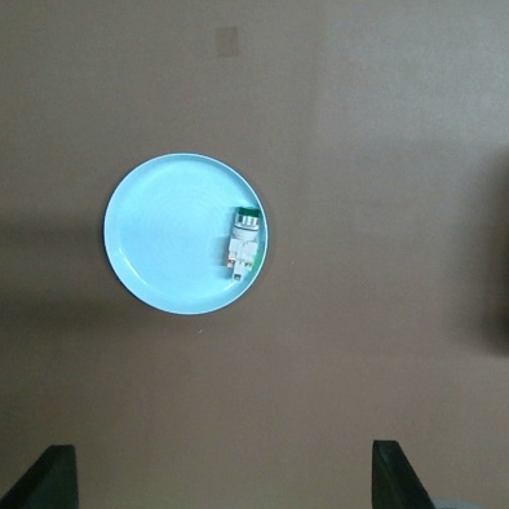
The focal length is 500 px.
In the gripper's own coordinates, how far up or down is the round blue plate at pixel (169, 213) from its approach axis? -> 3.3in up
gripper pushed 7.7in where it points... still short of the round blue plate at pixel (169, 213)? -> yes
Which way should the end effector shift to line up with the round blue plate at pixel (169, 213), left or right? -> left
